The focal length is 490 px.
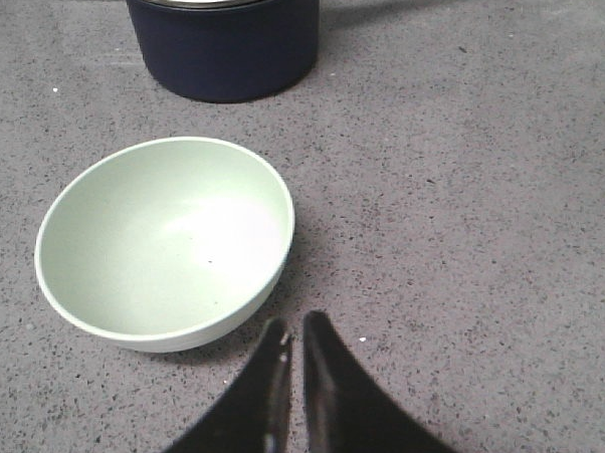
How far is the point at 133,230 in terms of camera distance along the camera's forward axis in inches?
12.45

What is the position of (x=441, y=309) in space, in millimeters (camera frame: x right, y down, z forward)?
(81, 48, 291)

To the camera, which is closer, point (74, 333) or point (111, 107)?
point (74, 333)

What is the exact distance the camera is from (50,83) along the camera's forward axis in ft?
1.42

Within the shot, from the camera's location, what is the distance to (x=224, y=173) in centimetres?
31.4

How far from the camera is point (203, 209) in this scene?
0.33 meters

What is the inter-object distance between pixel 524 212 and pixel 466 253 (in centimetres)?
5.6

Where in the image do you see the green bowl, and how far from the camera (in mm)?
(166, 240), 322 mm

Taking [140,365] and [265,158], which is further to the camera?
[265,158]

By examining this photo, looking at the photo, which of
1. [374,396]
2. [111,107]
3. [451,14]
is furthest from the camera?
[451,14]

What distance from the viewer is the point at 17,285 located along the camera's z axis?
306 millimetres

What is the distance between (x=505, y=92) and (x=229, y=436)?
41.5cm

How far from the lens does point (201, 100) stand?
0.41 m

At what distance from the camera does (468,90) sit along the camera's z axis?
418 millimetres

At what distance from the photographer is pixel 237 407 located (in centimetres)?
7.6

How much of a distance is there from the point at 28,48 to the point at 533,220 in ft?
1.53

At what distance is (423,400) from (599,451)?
0.274 feet

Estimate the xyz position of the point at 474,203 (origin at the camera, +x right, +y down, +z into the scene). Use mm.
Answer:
(118, -16, 341)
